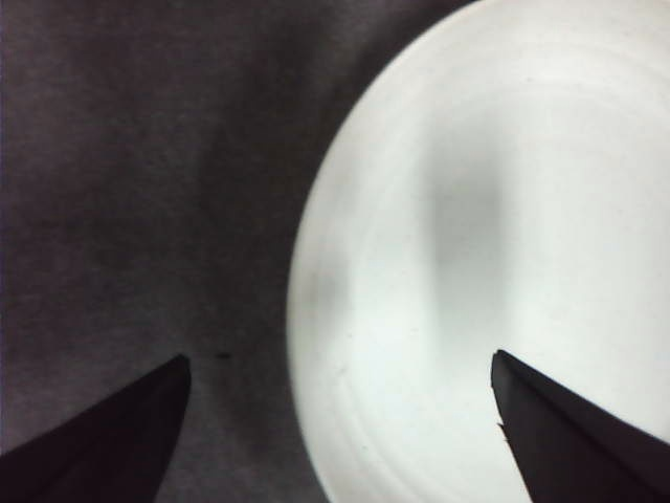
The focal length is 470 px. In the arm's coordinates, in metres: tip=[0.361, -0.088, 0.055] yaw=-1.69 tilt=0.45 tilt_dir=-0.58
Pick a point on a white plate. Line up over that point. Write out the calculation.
White plate: at (503, 209)
Where the gripper would land: (333, 354)
Error right in the image ≈ 0.061 m
Error up in the image ≈ 0.047 m
Image right, in the arm's axes = (cos(yaw), sin(yaw)) = (cos(-1.69), sin(-1.69)) = (-0.119, -0.993)
Image up, in the arm's axes = (-sin(yaw), cos(yaw)) = (0.993, -0.119)
Move = error right * image right + error up * image up = 0.061 * (-0.119, -0.993) + 0.047 * (0.993, -0.119) = (0.039, -0.066) m
Target = tip + move = (0.361, -0.088) + (0.039, -0.066) = (0.400, -0.154) m
Length of the move = sqrt(0.039^2 + (-0.066)^2) = 0.077 m
Lined up before the move (within 0.02 m)? 0.077 >= 0.02, so no
